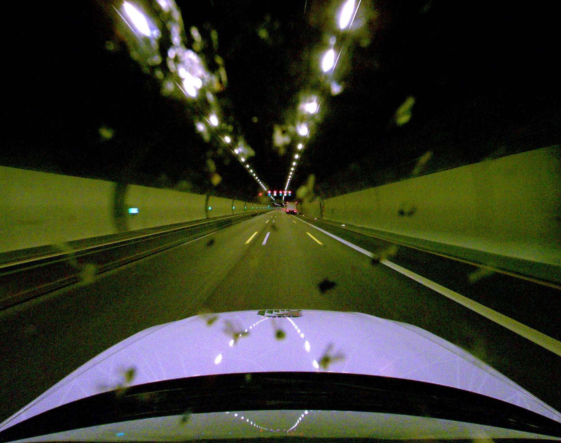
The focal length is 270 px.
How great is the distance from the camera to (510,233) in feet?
27.4

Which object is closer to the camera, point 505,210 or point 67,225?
point 505,210

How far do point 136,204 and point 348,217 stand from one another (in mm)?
19048

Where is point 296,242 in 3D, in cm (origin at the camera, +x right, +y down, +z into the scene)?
(69, 91, 1240)

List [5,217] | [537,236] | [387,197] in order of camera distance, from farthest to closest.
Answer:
[387,197], [5,217], [537,236]

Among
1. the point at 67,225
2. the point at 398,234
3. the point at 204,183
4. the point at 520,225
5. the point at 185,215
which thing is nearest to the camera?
the point at 520,225

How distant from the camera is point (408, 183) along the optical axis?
14.6 m

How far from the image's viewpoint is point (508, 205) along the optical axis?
8.47m

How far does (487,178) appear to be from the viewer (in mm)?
9172

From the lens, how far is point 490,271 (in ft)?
21.6

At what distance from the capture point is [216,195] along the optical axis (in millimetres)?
40430

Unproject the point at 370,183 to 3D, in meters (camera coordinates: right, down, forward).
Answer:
(6.60, -2.76, 20.17)

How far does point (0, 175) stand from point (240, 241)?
895 cm

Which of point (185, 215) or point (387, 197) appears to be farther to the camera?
point (185, 215)

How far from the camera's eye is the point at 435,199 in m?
12.4

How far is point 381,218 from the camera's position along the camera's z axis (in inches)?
737

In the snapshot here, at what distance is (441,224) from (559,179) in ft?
16.8

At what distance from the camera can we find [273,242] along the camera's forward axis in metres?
12.5

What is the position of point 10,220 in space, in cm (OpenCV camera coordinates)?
(-980, -3, 970)

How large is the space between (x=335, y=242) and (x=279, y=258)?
4.51 meters

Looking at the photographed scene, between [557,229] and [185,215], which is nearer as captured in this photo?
[557,229]

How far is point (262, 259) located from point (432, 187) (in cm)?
901

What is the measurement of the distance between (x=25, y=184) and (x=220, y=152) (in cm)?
1765
